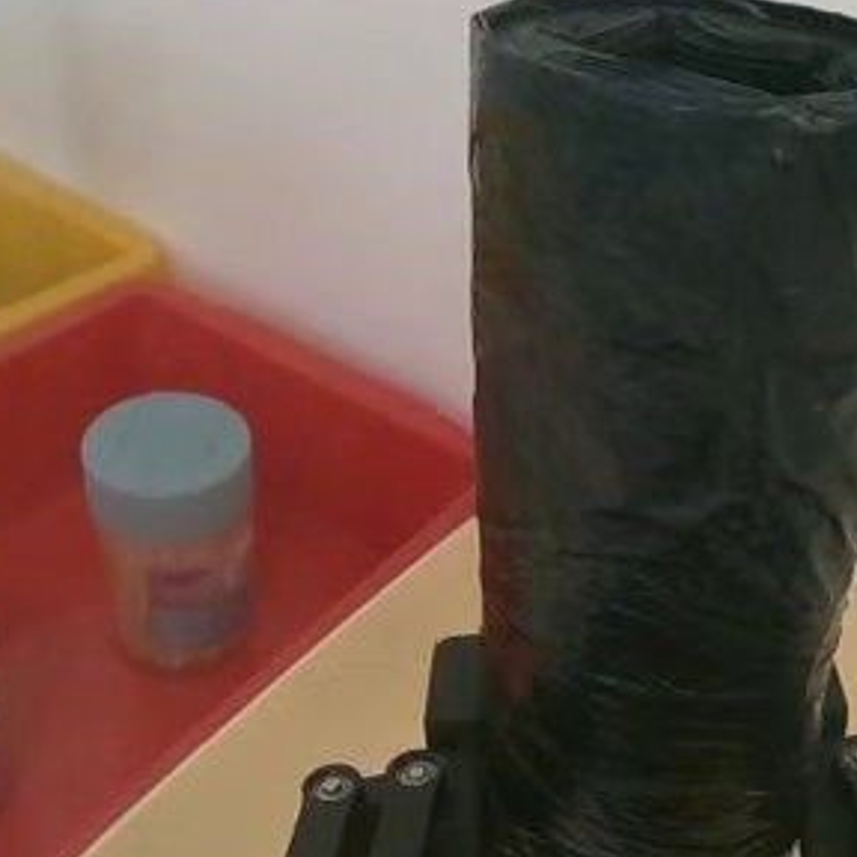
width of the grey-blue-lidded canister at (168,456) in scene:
43 mm
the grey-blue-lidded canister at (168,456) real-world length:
90 mm
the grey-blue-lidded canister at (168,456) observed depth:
346 mm
